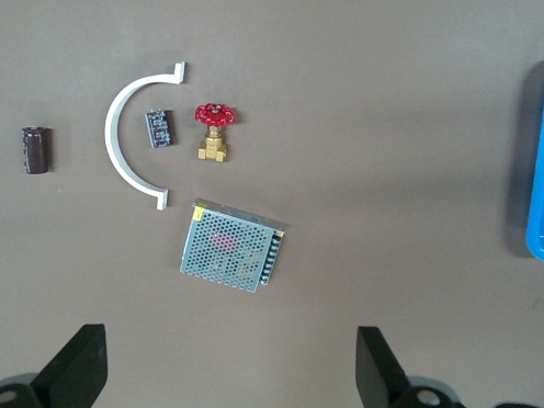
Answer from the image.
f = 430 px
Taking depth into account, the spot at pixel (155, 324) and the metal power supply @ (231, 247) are 19.5 centimeters apart.
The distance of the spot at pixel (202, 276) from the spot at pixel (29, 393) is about 49.1 centimeters.
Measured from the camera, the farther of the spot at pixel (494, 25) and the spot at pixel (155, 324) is the spot at pixel (155, 324).
